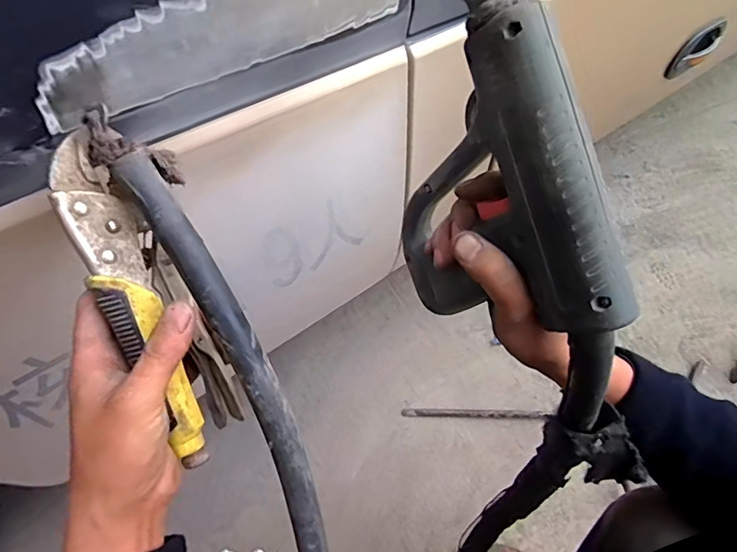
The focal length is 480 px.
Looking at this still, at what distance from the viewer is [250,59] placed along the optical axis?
0.370 meters

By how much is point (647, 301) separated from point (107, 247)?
1124mm

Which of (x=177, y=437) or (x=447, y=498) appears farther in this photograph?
(x=447, y=498)

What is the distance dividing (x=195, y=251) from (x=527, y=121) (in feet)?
0.666

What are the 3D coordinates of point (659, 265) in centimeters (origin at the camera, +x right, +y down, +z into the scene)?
(73.9, -2.6, 114.5)

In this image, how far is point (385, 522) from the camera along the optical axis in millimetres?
855

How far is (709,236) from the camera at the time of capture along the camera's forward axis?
1.183 meters

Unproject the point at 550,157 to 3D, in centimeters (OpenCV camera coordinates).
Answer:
(8.8, -5.7, 22.4)

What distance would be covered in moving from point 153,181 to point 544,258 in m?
0.229

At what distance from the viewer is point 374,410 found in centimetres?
97.2

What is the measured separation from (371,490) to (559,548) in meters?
0.346

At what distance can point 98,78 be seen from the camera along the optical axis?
0.322 metres

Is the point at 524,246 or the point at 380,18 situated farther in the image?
the point at 380,18

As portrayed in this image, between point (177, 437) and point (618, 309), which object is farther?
point (177, 437)

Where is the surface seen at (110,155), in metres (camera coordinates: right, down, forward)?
(-0.147, -0.070, 0.302)

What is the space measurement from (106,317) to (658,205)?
1.381 metres

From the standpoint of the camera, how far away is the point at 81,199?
0.308m

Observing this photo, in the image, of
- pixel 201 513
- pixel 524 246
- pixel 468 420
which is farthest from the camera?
pixel 468 420

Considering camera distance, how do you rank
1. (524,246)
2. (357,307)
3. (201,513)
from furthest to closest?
(357,307) → (201,513) → (524,246)

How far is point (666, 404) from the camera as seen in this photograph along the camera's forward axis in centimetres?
32.4

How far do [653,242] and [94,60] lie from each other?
1.259 meters

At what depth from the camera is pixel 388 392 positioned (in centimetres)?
99.6

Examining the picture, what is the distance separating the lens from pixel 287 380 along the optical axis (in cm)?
103.1
